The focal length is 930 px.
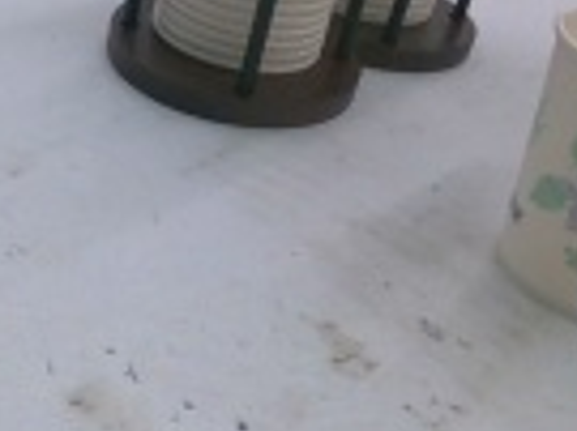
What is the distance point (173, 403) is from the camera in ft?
0.755

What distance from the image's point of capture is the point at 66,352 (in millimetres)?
235

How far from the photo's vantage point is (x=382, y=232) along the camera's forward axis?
0.317 m

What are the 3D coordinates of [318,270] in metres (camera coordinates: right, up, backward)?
(0.008, -0.017, -0.290)

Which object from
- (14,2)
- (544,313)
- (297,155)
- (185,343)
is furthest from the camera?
(14,2)

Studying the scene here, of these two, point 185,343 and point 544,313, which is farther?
point 544,313

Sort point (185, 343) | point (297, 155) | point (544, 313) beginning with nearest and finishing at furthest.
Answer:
point (185, 343), point (544, 313), point (297, 155)

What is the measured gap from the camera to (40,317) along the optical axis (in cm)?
24.3

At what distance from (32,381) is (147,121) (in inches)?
5.51

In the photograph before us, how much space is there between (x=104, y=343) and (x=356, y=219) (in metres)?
0.110

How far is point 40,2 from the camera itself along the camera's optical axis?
409 millimetres

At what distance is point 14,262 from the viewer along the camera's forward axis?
0.259m

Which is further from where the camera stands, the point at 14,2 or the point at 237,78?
the point at 14,2

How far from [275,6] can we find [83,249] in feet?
0.391

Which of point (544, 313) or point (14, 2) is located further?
point (14, 2)

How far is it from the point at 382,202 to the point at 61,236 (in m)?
0.116

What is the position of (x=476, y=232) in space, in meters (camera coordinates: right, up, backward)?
(0.063, -0.005, -0.331)

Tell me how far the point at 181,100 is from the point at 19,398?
16.0 cm

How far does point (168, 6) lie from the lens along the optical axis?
365 mm

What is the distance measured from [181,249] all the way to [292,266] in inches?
1.36

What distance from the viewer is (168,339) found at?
249 mm

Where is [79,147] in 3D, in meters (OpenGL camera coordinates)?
(-0.073, 0.024, -0.316)

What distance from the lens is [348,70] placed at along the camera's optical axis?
0.395m
